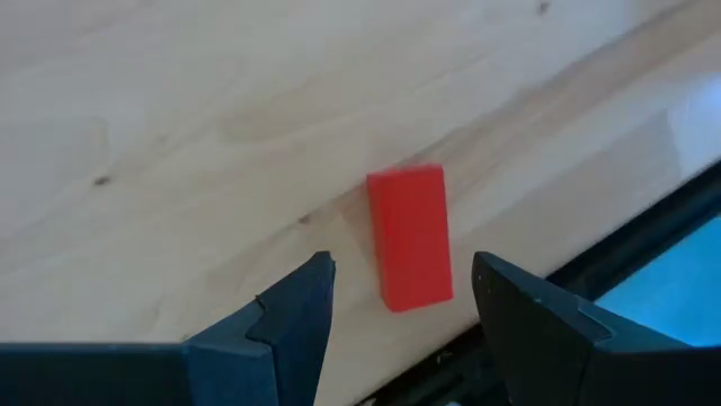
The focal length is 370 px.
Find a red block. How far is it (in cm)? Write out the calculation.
Pixel: (410, 236)
Endpoints: (374, 243), (448, 233)
Size in the image = sqrt((448 - 374)^2 + (243 - 233)^2) = 75 px
Real size: about 3.3 cm
Distance from the camera = focal length * real size / size in the image = 370 * 3.3 / 75 = 16.3 cm
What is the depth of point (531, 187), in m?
0.19
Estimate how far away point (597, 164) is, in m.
0.20
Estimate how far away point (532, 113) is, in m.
0.18
